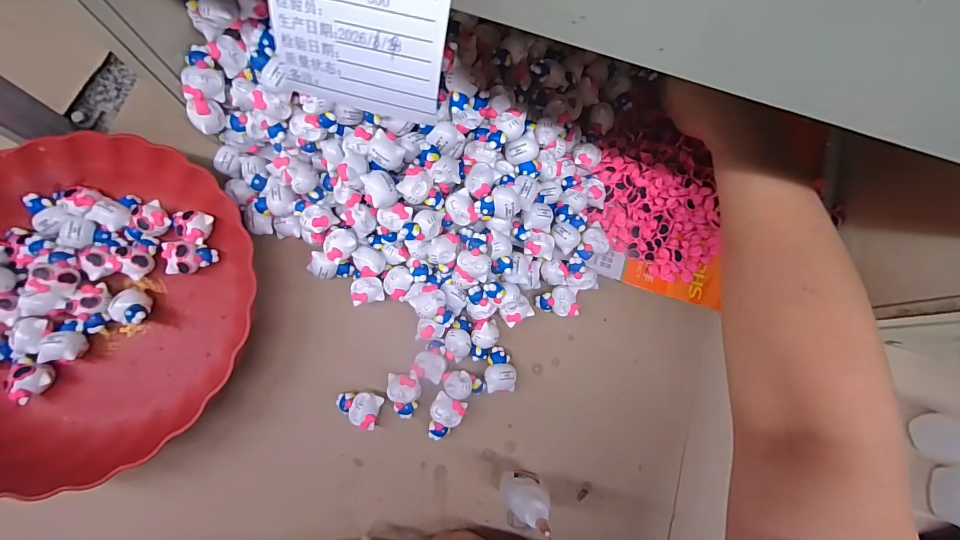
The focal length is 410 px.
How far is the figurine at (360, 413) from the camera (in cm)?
31.3
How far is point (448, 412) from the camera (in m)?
0.308
